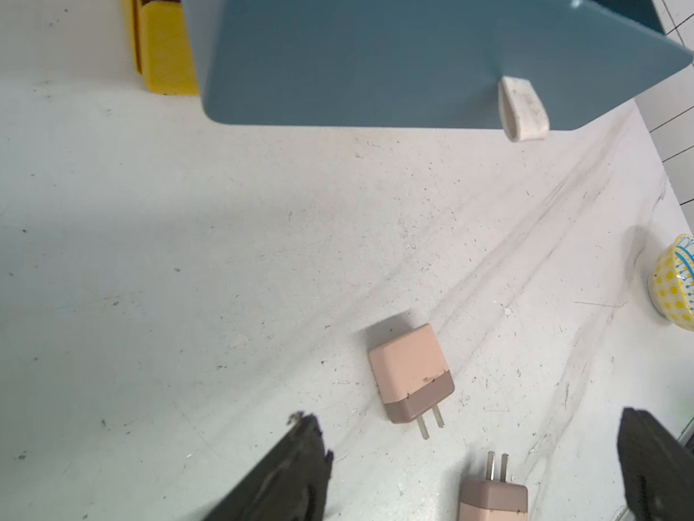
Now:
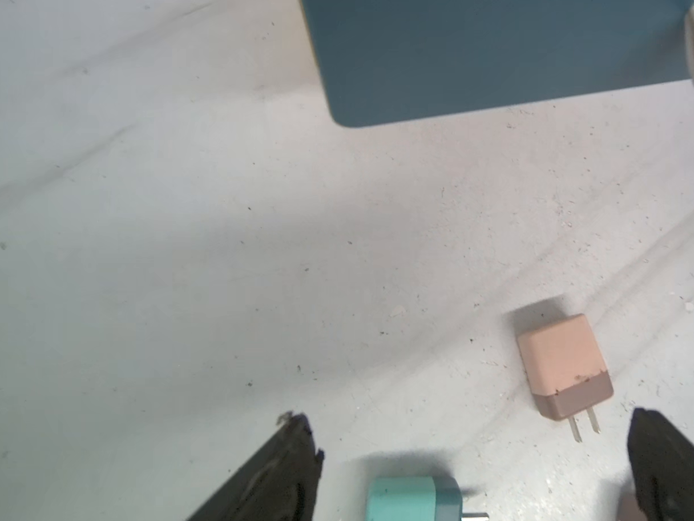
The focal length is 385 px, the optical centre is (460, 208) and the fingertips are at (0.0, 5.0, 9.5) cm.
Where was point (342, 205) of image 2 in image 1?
[169, 228]
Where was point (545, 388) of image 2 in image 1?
[397, 394]
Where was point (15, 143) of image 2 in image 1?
out of view
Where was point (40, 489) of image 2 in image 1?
out of view
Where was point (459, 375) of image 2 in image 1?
[310, 399]
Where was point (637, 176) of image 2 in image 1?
[467, 205]
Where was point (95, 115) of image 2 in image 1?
out of view
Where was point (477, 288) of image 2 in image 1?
[328, 309]
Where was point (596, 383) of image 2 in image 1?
[441, 382]
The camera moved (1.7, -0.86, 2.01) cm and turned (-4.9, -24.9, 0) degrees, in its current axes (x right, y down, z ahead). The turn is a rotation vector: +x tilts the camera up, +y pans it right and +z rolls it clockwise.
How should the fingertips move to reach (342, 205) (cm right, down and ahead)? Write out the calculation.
Match in image 1: (169, 228)
Lens distortion: small
With the camera's turn undone = (169, 228) rotated by (4.9, 24.9, 0) degrees = (377, 194)
Disparity in x = 377 − 342 = 35 px
Pixels from centre = 377 − 460 = -83 px
Depth = (focal length × move right − pixels from centre × move ahead) ÷ disparity = (385 × 1.7 − (-83) × 2.01) ÷ 35 = (654.5 − (-166.83)) ÷ 35 = 821.33 ÷ 35 = 23.5 cm
Right of the camera = (x − centre x) × depth ÷ focal length = (342 − 460) × 23.5 ÷ 385 = -7.2 cm
Down from the camera = (y − centre y) × depth ÷ focal length = (205 − 208) × 23.5 ÷ 385 = -0.2 cm
From the fingertips = (right, down, depth) − fingertips = (-7.2, -0.2, 23.5) − (0.0, 5.0, 9.5) = (-7.2, -5.2, 14.0) cm
Between the fingers? no
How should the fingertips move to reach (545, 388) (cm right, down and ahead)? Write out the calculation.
Match in image 1: (397, 394)
Lens distortion: small
With the camera's turn undone = (397, 394) rotated by (4.9, 24.9, 0) degrees = (567, 358)
Disparity in y = 358 − 388 = -30 px
Pixels from centre = 358 − 208 = 150 px
Depth = (focal length × move down − pixels from centre × move ahead) ÷ disparity = (385 × (-0.86) − 150 × 2.01) ÷ (-30) = (-331.1 − 301.5) ÷ (-30) = -632.6 ÷ (-30) = 21.1 cm
Right of the camera ≈ 4.6 cm
Down from the camera ≈ 9.2 cm
From the fingertips = (right, down, depth) − fingertips = (4.6, 9.2, 21.1) − (0.0, 5.0, 9.5) = (4.6, 4.2, 11.6) cm
Between the fingers? no
